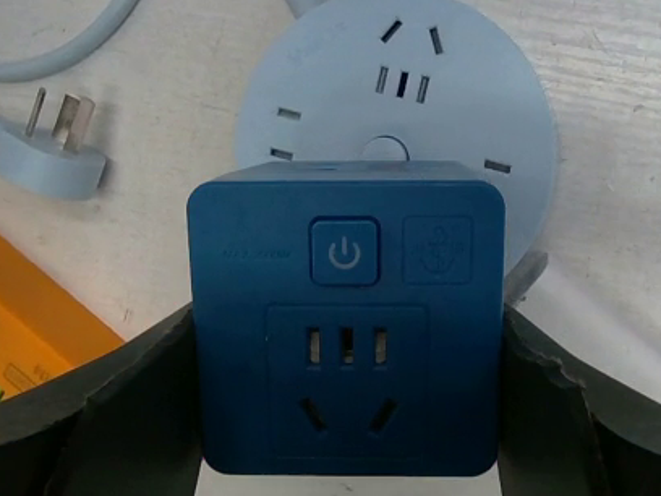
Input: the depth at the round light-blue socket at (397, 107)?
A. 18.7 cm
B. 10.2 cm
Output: A
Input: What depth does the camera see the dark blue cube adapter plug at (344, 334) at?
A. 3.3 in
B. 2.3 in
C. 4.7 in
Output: C
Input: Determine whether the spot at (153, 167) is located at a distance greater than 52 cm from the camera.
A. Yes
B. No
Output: B
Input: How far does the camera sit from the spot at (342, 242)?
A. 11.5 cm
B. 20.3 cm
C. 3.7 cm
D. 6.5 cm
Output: A
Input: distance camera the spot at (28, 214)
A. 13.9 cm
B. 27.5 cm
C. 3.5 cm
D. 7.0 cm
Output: B
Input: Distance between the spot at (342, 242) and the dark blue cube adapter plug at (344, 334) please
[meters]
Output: 0.018 m
